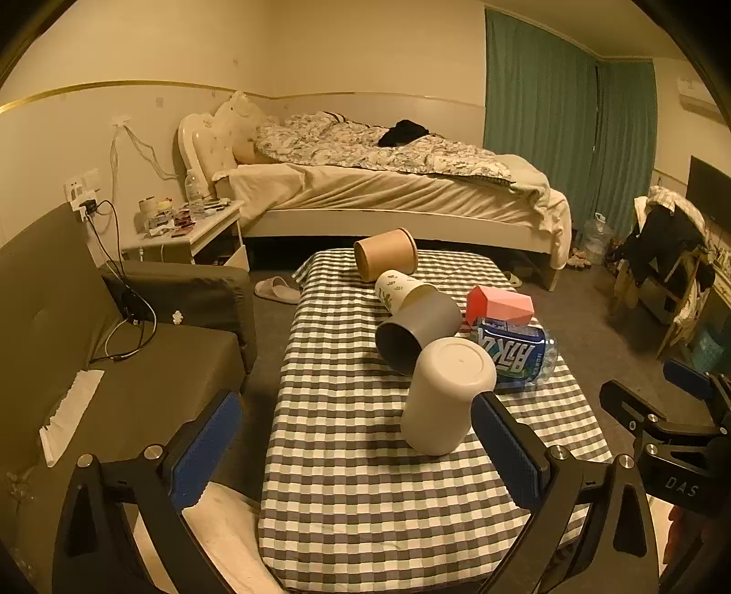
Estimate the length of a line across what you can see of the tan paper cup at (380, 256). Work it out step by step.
Actual size: about 10.5 cm
Edges: (356, 263), (416, 248)
Size in the image = sqrt((416 - 356)^2 + (263 - 248)^2) = 62 px
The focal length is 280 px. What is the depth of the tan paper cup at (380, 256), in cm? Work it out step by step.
Depth = focal length * actual size / size in the image = 280 * 10.5 / 62 = 47.4 cm
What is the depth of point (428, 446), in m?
0.23
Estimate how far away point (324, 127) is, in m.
1.63
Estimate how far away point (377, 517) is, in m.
0.19
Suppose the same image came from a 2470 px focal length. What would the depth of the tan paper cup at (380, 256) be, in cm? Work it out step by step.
Depth = focal length * actual size / size in the image = 2470 * 10.5 / 62 = 418.3 cm
